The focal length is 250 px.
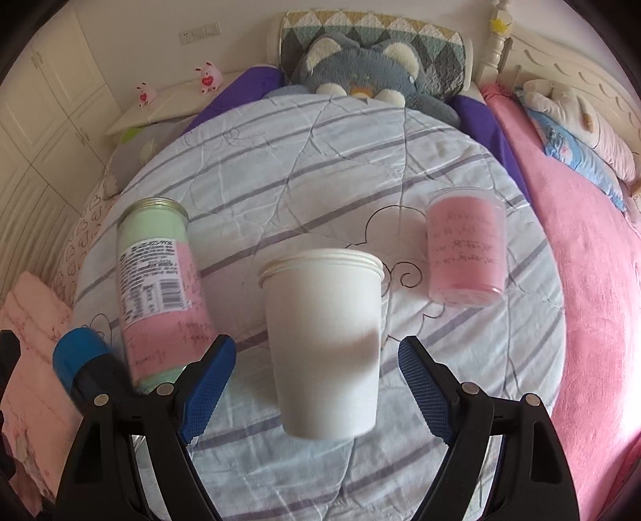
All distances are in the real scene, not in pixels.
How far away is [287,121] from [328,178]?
0.390ft

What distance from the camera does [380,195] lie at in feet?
0.688

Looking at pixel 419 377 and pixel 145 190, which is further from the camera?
pixel 145 190

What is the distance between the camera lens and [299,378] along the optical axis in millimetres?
112

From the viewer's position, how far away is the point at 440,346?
0.156m

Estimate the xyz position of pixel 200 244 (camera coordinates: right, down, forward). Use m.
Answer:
(-0.103, -0.027, 0.202)

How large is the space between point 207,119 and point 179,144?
373 millimetres

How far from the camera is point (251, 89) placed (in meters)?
0.604

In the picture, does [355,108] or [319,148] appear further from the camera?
[355,108]

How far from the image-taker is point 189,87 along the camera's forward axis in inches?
35.22

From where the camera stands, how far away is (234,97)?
57.9 centimetres

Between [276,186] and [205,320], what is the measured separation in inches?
5.56

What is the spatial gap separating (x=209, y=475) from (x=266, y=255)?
183 millimetres

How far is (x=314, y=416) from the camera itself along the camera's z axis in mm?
106

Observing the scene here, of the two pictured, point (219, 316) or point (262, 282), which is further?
point (219, 316)

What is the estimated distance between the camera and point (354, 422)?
105 mm

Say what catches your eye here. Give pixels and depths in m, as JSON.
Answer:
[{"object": "round striped table", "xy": [320, 152], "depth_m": 0.237}, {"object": "grey plush cat", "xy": [360, 72], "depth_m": 0.547}, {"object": "small pink cup", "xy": [464, 252], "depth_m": 0.130}, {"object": "white paper cup", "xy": [322, 344], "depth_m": 0.112}]

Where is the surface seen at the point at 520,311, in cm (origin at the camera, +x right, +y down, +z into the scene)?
(17.7, 3.1, 15.7)
